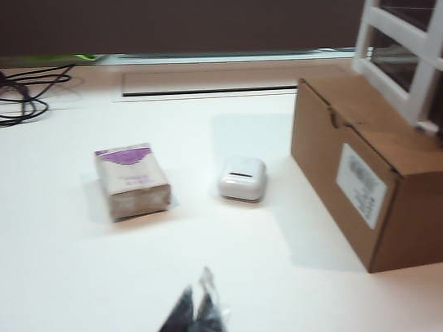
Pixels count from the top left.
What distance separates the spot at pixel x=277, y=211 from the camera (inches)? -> 13.1 inches
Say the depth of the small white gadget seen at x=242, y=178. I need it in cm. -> 33.4 centimetres
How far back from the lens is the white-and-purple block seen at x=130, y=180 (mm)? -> 322 millimetres
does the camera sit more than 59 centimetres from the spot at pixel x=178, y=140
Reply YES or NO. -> NO
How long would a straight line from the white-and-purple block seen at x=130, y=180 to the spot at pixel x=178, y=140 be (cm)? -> 11.9 centimetres
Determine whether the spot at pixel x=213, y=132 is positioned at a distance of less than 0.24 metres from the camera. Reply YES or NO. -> NO
